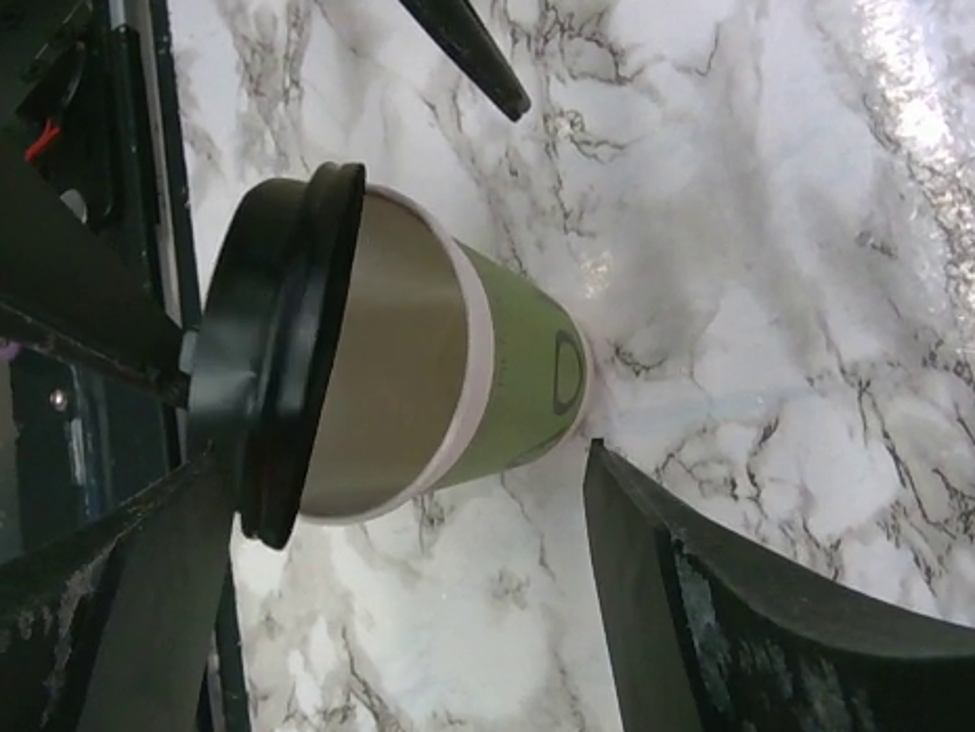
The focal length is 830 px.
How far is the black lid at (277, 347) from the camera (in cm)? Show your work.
Actual size ≈ 2.7 cm
Opposite edges: (200, 330), (331, 359)
Size in the image = sqrt((331 - 200)^2 + (359 - 330)^2) = 134 px
Distance = focal length * actual size / size in the image = 830 * 2.7 / 134 = 16.7 cm
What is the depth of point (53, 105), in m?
0.46
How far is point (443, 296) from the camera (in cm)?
19.1
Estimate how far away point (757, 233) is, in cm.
26.4
